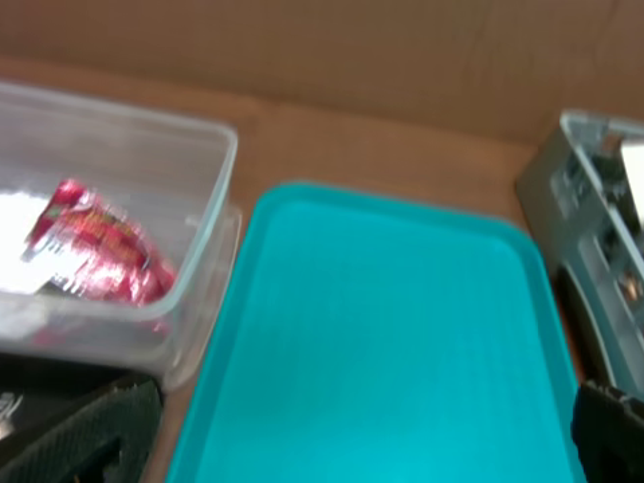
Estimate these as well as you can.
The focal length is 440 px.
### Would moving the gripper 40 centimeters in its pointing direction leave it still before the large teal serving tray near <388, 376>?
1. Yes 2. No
2. No

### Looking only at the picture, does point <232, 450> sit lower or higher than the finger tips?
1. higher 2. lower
2. lower

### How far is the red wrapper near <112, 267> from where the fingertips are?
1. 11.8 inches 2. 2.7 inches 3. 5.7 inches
1. 11.8 inches

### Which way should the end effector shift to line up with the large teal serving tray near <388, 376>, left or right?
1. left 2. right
2. right

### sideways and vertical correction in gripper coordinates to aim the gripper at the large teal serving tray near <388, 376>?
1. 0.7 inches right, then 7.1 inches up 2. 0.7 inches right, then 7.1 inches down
2. 0.7 inches right, then 7.1 inches down

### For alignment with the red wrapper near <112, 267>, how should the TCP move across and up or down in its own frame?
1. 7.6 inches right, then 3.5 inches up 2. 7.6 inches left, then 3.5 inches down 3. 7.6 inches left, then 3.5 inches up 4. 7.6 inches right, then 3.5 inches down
2. 7.6 inches left, then 3.5 inches down

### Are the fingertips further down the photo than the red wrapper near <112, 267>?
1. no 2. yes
2. yes

